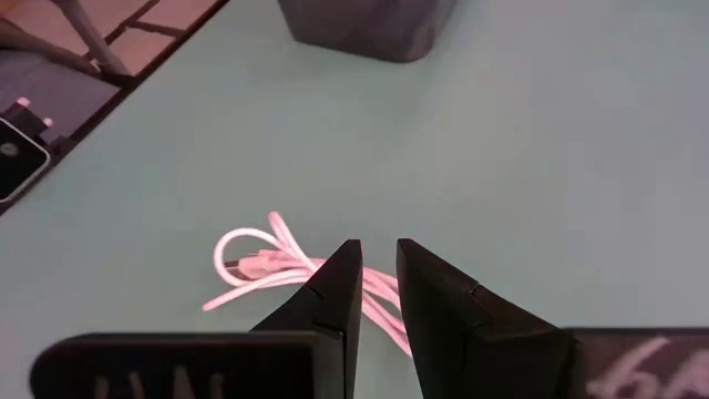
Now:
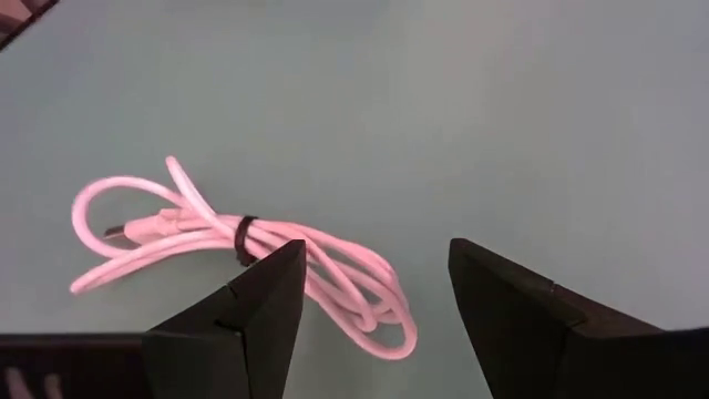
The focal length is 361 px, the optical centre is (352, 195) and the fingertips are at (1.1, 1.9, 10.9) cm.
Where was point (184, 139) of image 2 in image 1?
[278, 196]
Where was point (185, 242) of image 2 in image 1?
[286, 277]
